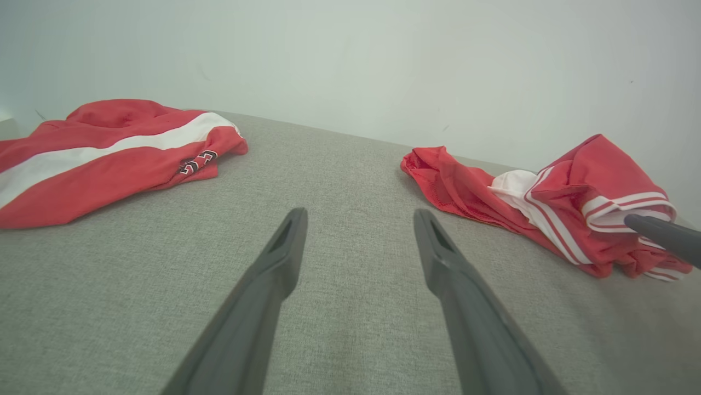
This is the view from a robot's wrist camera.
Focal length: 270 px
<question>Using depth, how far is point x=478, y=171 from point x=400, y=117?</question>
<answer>Roughly 0.365 metres.</answer>
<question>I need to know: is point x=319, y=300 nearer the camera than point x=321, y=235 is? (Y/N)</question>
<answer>Y.</answer>
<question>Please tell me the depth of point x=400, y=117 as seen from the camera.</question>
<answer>Roughly 0.647 metres.</answer>
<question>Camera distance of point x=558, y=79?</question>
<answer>Roughly 0.585 metres.</answer>
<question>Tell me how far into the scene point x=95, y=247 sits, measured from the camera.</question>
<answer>Roughly 0.202 metres.</answer>
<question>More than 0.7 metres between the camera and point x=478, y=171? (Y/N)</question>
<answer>N.</answer>
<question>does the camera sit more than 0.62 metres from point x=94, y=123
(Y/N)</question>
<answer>N.</answer>
